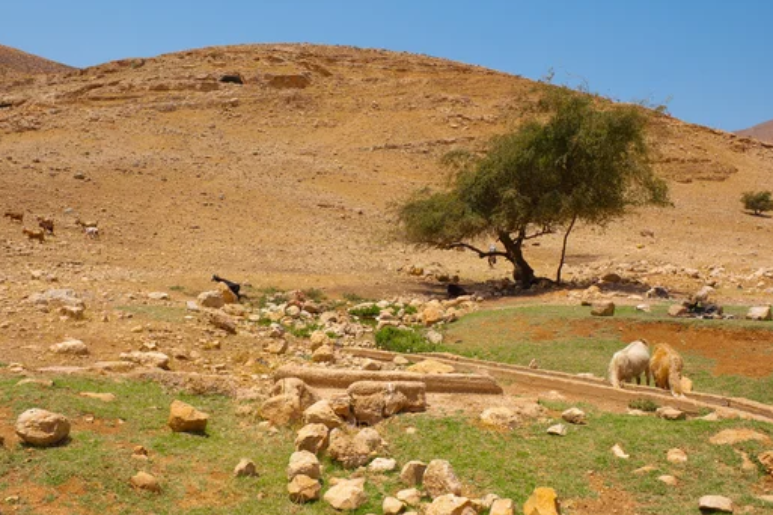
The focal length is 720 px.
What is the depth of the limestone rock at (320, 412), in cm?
662.1
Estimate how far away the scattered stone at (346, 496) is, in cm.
529.7
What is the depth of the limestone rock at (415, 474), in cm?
565.2
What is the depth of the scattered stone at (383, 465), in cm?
592.6
